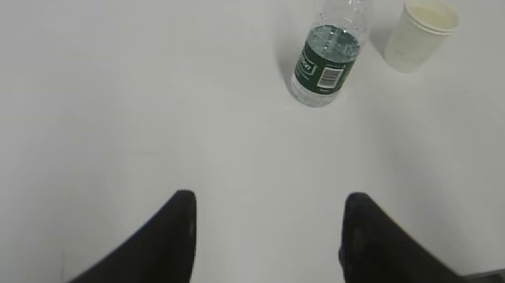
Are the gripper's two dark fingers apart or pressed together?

Spread apart

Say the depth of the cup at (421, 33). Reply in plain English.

The cup at (421, 33) sits 50.5 centimeters from the camera.

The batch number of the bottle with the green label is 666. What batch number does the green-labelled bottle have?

The green-labelled bottle's batch number is 666.

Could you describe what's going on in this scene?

A clear plastic bottle with a green label and a pale cup stand near the top right of a plain white surface. Two dark gripper fingers reach in from the bottom, and the rest of the surface is mostly empty.

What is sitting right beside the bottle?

A pale paper-like cup is next to the bottle.

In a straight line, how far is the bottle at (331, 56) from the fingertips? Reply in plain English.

Distance from the claw tips to the bottle at (331, 56) is estimated at 32.2 centimeters.

